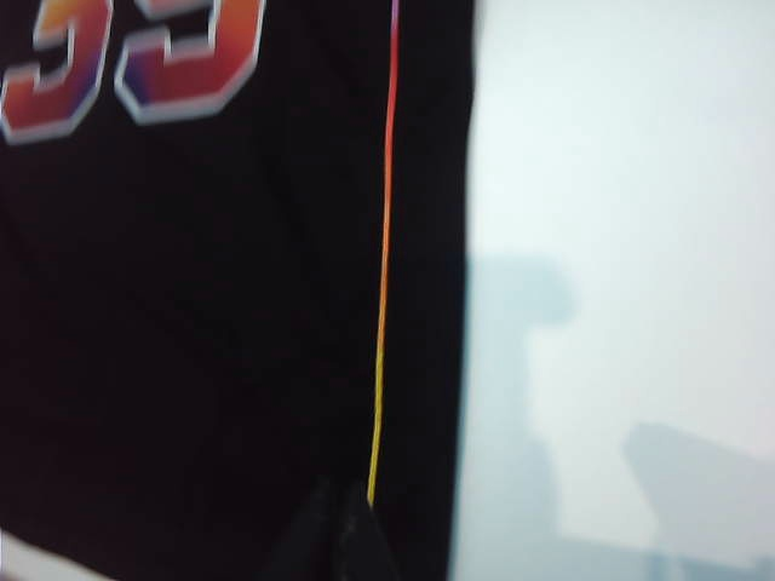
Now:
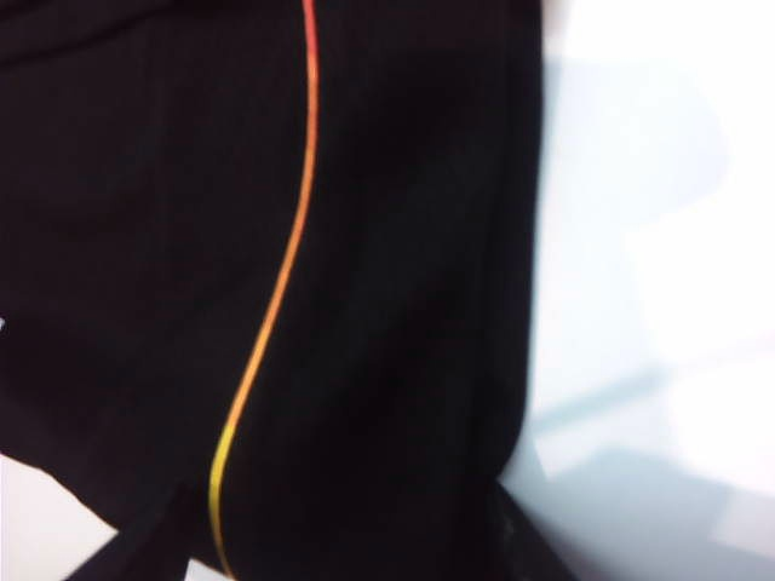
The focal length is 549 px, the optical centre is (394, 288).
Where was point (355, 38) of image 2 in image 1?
[409, 100]
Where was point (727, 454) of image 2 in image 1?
[596, 286]
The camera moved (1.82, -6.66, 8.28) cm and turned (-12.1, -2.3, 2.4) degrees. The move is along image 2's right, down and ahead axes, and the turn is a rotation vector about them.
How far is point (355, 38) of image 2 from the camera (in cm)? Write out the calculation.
Match in image 1: (409, 100)
Lens distortion: small
Corrected for the turn = (409, 100) rotated by (12.1, 2.3, -2.4) degrees = (423, -43)
Disparity in y = -43 - 38 = -81 px
Pixels from centre = -43 - 288 = -331 px
Depth = (focal length · move down - pixels from centre · move ahead) / disparity = (549 · (-6.66) - (-331) · 8.28) / (-81) = (-3656.34 - (-2740.68)) / (-81) = -915.66 / (-81) = 11.3 cm
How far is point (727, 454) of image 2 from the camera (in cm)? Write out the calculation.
Match in image 1: (596, 286)
Lens distortion: small
Corrected for the turn = (596, 286) rotated by (12.1, 2.3, -2.4) degrees = (624, 158)
Disparity in y = 158 - 454 = -296 px
Pixels from centre = 158 - 288 = -130 px
Depth = (focal length · move down - pixels from centre · move ahead) / disparity = (549 · (-6.66) - (-130) · 8.28) / (-296) = (-3656.34 - (-1076.4)) / (-296) = -2579.94 / (-296) = 8.7 cm
